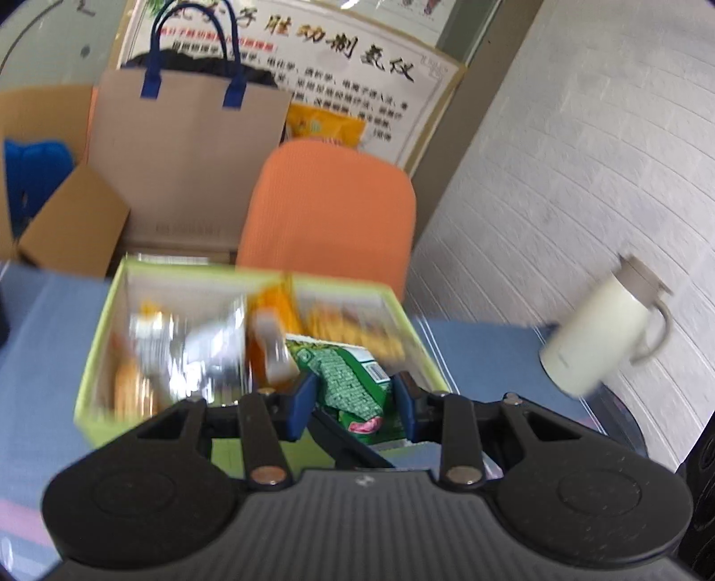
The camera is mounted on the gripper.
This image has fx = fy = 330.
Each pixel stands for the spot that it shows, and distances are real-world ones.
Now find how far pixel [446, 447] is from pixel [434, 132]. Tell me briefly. That's roughly 1.045 m.
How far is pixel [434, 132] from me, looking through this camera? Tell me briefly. That's 0.937 m.
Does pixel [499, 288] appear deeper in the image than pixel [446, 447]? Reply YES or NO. YES
